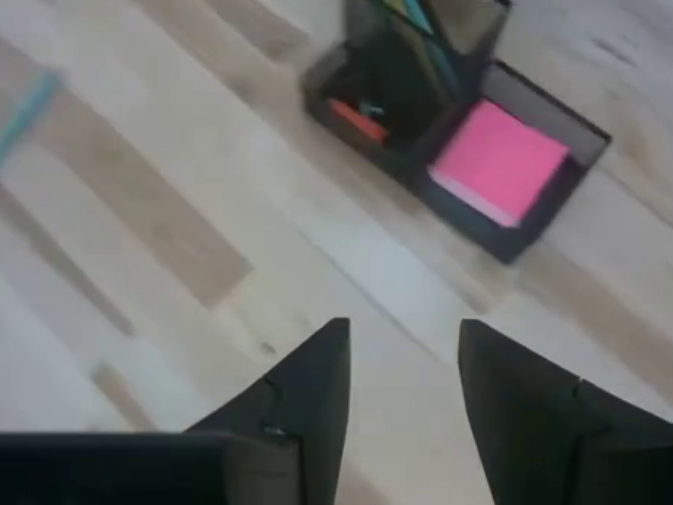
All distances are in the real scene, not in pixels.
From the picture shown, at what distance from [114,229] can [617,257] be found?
380 mm

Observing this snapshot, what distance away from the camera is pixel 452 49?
290mm

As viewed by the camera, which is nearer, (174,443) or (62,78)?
(174,443)

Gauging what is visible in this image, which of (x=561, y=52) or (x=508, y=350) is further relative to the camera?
(x=561, y=52)

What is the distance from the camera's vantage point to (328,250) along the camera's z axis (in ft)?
1.177

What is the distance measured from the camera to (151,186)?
37.6 centimetres

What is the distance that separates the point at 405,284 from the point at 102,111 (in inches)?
11.01

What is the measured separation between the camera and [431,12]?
30.0 centimetres

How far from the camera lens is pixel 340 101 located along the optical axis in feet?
1.227

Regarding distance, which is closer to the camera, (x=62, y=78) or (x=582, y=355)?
(x=582, y=355)

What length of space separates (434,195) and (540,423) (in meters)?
0.302

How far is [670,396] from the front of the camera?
322 mm

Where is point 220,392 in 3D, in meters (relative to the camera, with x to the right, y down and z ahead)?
(-0.079, 0.096, 0.333)

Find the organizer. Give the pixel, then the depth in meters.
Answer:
(436, 99), 0.346 meters

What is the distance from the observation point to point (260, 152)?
38.2cm

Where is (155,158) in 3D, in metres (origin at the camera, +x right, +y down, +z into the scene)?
(-0.141, -0.074, 0.383)

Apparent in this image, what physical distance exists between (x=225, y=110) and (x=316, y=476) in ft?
1.203

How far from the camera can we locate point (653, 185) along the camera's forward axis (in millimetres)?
366
